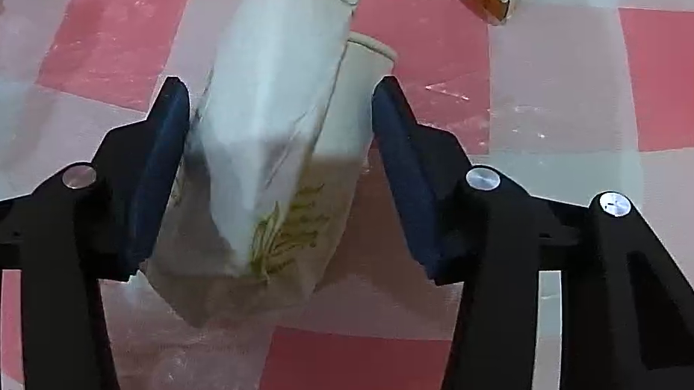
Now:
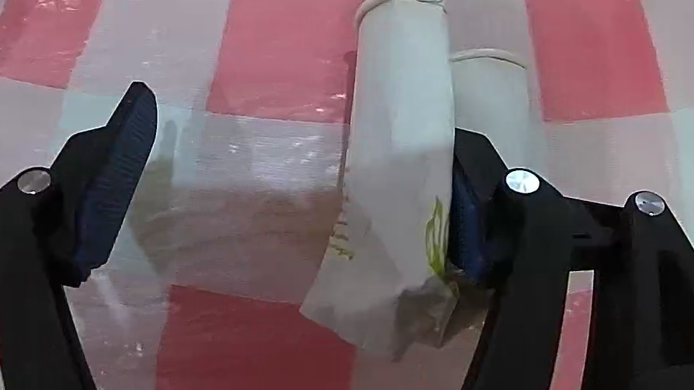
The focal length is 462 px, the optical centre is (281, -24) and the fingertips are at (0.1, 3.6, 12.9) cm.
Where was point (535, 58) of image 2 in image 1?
[631, 86]
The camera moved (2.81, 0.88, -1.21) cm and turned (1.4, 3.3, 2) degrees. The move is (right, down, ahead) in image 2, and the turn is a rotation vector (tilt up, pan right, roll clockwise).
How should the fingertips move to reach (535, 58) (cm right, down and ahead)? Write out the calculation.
Match in image 1: (631, 86)
Lens distortion: too large to triangulate
Estimated depth ≈ 14.2 cm
Right of the camera ≈ 8.9 cm
Down from the camera ≈ 2.9 cm
Offset = (right, down, depth) − fingertips = (8.9, 2.9, 14.2) − (0.1, 3.6, 12.9) = (8.8, -0.7, 1.3) cm
Between the fingers? no
